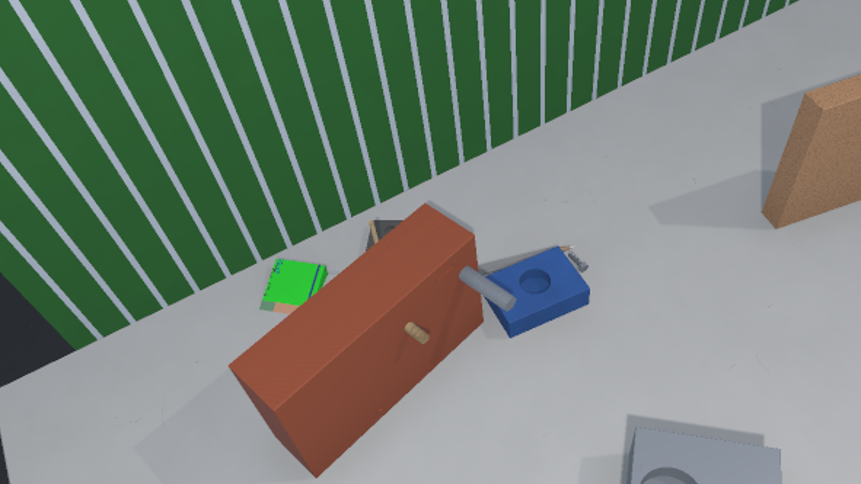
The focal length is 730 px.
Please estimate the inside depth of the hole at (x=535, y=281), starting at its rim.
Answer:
1.3 centimetres
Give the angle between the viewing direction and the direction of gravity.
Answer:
41 deg
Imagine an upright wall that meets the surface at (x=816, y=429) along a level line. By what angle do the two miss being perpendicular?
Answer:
0 deg
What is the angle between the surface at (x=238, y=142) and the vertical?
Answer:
0 deg
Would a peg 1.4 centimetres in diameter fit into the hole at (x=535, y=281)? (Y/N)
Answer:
Y
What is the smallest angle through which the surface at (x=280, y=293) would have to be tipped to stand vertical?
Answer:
76 deg
